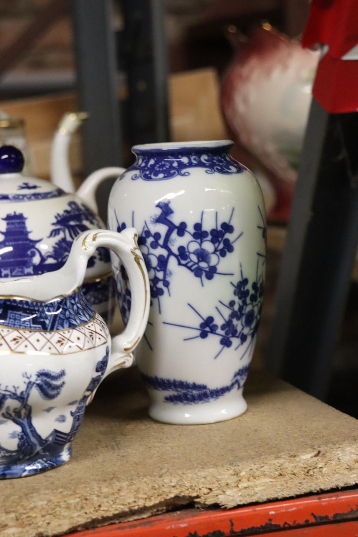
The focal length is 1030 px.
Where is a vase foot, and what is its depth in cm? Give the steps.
Location: (198, 411)
Opposite edges: (149, 414), (247, 407)
Apparent size = sqrt((247 - 149)^2 + (414 - 407)^2) = 98 px
Real size: about 7.4 cm
Distance = focal length * real size / apparent size = 1030 * 7.4 / 98 = 77.8 cm
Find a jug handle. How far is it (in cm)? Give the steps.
Location: (137, 288)
Opposite edges: (114, 232), (131, 364)
Apparent size = sqrt((131 - 114)^2 + (364 - 232)^2) = 133 px
Real size: about 9.5 cm
Distance = focal length * real size / apparent size = 1030 * 9.5 / 133 = 73.6 cm
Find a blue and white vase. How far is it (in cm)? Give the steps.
Location: (194, 275)
Opposite edges: (185, 142), (203, 421)
Apparent size = sqrt((203 - 185)^2 + (421 - 142)^2) = 280 px
Real size: about 20.5 cm
Distance = focal length * real size / apparent size = 1030 * 20.5 / 280 = 75.4 cm
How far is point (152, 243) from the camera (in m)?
0.75
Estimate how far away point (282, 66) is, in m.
1.06
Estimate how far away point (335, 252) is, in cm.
92.1
